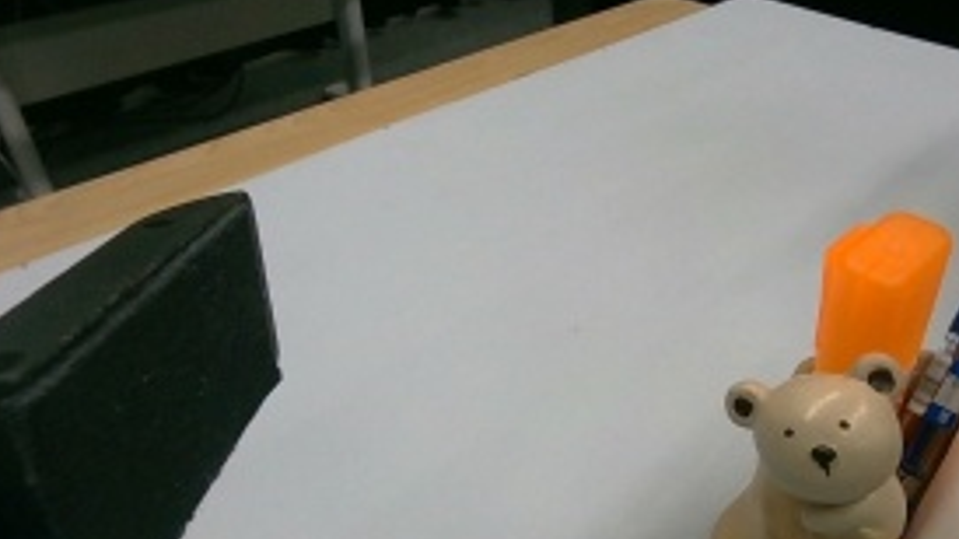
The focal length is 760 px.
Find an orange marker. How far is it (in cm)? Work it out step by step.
Position in the image: (890, 257)
Opposite edges: (824, 287), (932, 298)
Apparent span = √((932 - 824)² + (298 - 287)²) = 109 px
Actual span ≈ 2.3 cm
Depth = focal length × actual span / apparent span = 760 × 2.3 / 109 = 16.0 cm
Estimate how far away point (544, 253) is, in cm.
36.2
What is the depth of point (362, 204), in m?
0.396
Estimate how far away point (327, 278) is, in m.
0.344
